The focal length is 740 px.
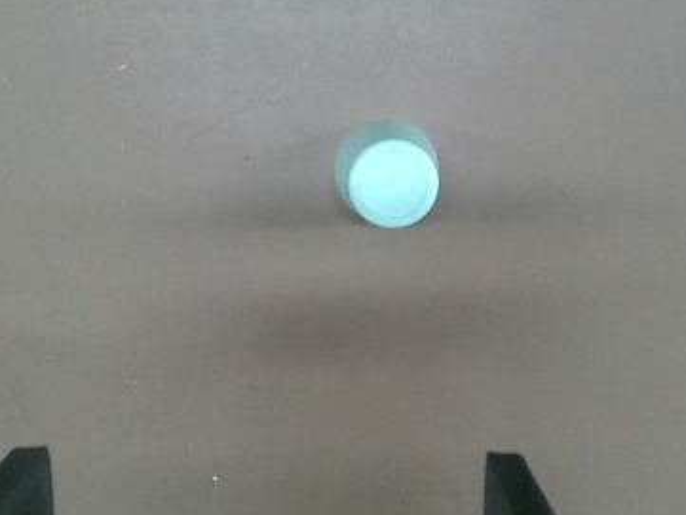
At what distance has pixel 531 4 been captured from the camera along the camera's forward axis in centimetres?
51.4

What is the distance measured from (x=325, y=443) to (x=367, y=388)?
0.06 metres

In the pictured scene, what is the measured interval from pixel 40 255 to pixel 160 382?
0.13 metres

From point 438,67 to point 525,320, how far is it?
201 millimetres

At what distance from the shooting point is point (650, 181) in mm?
543

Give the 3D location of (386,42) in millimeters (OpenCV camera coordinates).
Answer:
(31, -154, 519)

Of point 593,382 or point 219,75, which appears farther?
point 593,382

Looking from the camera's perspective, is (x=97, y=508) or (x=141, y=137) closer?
(x=141, y=137)

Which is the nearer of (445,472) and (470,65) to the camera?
(470,65)

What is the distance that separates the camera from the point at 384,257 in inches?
21.85

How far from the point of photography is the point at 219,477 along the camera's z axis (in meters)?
0.59

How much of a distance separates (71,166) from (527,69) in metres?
0.34

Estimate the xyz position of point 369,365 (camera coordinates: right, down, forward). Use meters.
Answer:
(0.020, 0.082, 0.574)

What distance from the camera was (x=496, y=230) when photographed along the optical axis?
21.68 inches

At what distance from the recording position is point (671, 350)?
572mm

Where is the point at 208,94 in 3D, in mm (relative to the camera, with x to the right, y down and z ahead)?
(-98, -119, 527)

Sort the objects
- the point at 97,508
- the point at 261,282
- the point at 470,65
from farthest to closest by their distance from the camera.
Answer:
the point at 97,508
the point at 261,282
the point at 470,65

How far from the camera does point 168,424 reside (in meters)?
0.58

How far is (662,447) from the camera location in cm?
59.1

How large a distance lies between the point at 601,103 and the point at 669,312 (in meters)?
0.17

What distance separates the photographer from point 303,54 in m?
0.52

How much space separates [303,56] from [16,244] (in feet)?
0.85

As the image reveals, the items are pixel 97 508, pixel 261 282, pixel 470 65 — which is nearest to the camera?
pixel 470 65
